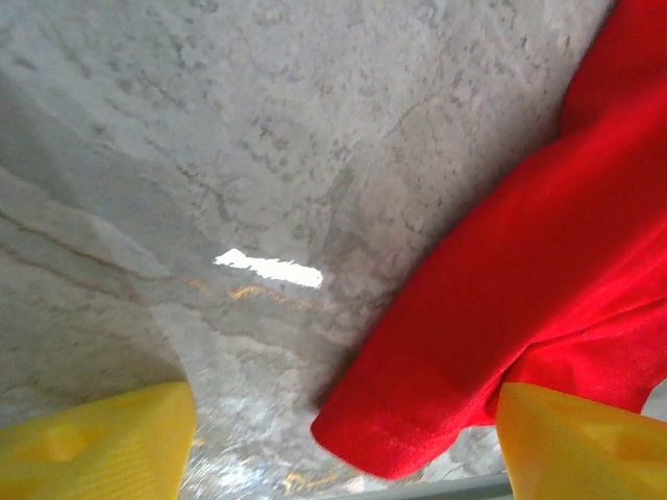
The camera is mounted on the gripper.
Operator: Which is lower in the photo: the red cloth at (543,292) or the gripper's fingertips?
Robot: the gripper's fingertips
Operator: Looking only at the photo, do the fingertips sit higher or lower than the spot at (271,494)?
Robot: higher
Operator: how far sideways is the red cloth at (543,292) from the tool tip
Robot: 5 cm to the right
